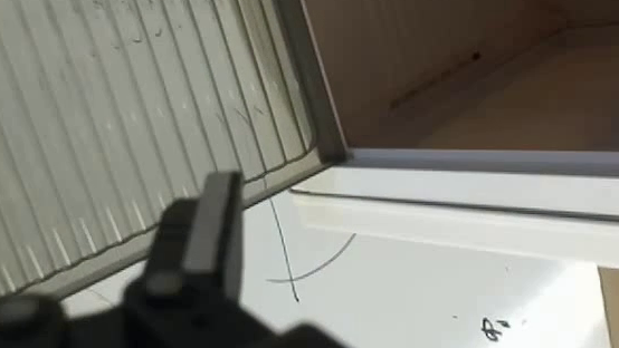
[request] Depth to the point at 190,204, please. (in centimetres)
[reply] about 14.3 centimetres
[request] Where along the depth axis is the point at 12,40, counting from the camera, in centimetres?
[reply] about 32.4 centimetres
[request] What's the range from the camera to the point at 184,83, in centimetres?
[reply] about 36.4 centimetres
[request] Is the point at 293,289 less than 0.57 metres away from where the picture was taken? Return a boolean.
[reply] false
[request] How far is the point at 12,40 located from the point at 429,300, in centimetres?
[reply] about 60.3 centimetres
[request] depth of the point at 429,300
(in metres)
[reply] about 0.847 metres
